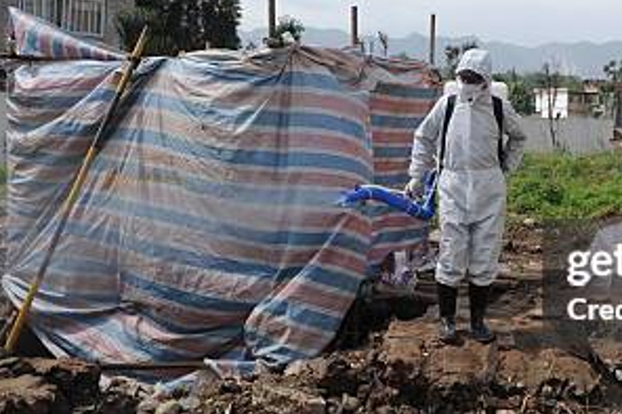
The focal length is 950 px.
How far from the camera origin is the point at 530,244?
10.9 metres

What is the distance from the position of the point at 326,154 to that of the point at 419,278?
155 cm

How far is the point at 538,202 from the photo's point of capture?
14936mm

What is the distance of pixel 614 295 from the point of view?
6018 millimetres

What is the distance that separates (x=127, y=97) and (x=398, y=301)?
2.15m

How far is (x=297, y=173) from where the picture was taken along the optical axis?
5566mm

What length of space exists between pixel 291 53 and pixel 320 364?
71.1 inches

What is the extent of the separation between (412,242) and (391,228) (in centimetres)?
31

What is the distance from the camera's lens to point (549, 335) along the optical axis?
17.3 feet

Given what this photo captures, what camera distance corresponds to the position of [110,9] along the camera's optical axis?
92.6ft

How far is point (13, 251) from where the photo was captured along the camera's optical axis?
6668mm

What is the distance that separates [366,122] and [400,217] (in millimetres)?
885

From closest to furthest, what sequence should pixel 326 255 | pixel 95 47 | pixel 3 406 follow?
1. pixel 3 406
2. pixel 326 255
3. pixel 95 47

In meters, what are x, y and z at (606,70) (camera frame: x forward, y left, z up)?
(75.04, -24.09, 11.11)

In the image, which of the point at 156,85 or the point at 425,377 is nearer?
the point at 425,377

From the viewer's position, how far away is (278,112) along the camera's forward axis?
5.59 m

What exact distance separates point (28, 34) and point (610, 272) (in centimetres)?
424

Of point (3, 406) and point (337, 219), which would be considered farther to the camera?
point (337, 219)

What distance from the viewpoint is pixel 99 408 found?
506 cm

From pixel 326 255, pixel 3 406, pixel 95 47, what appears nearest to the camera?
pixel 3 406

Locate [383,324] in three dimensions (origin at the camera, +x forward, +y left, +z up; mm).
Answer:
(5800, -443, -710)

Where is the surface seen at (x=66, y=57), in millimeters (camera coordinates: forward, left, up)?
(6627, 1645, 1017)

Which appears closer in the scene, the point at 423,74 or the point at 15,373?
the point at 15,373
